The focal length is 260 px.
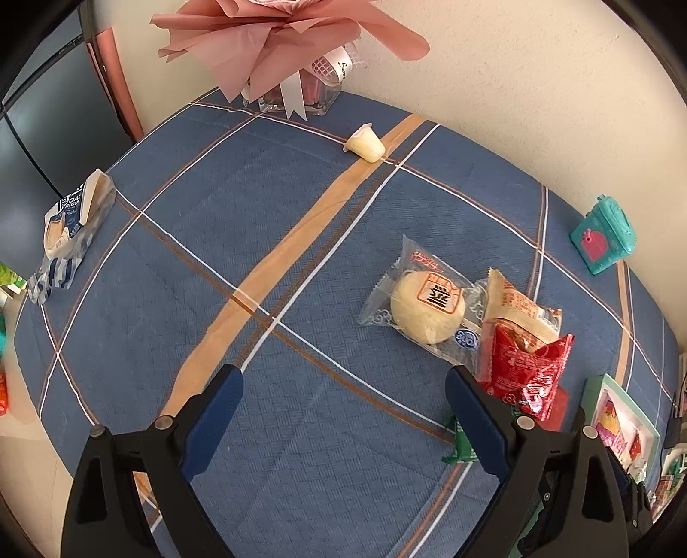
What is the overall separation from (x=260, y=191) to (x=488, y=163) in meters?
0.306

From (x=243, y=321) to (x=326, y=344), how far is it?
0.226 ft

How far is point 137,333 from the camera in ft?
0.622

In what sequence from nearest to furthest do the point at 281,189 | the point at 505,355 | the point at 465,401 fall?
1. the point at 465,401
2. the point at 505,355
3. the point at 281,189

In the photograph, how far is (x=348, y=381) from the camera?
0.189 m

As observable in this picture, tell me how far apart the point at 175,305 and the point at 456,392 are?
0.225 metres

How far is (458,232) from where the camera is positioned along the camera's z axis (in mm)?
243

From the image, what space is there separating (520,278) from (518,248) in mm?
39

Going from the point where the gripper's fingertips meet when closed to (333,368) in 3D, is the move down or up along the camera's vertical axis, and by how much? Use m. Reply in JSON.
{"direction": "down", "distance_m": 0.020}

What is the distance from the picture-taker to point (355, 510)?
150 millimetres

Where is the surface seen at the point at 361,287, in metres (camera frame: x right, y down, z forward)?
(0.016, -0.006, 0.217)

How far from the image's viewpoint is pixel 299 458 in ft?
0.541

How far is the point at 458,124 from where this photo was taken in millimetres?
336

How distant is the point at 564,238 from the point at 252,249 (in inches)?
15.16

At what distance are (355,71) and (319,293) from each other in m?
0.403

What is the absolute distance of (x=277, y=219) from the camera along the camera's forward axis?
0.240 m

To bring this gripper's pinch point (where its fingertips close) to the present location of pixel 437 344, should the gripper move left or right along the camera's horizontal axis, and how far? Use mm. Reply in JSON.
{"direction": "right", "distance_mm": 65}

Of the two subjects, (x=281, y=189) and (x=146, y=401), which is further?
(x=281, y=189)

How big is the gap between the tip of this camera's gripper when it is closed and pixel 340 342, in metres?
0.069

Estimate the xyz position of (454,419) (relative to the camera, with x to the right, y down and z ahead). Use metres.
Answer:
(0.089, 0.098, 0.179)

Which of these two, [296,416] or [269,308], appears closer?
[296,416]

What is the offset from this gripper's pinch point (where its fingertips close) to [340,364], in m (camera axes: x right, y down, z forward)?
(-0.001, 0.017, 0.063)

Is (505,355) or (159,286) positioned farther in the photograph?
(159,286)

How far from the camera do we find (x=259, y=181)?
0.852ft

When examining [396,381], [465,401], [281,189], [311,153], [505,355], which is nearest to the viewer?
[465,401]

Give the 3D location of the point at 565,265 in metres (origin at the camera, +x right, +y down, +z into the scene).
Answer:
(0.276, -0.036, 0.239)

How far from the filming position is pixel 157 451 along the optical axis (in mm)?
50
